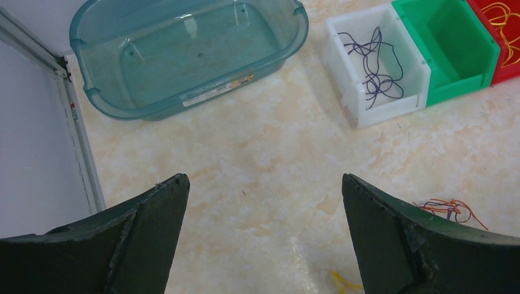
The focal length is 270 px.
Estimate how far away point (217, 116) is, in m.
0.466
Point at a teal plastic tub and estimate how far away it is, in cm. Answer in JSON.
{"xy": [168, 52], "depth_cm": 50.8}
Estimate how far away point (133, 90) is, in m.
0.484
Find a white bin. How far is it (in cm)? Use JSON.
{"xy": [358, 24], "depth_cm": 44.9}
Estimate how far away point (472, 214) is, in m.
0.409
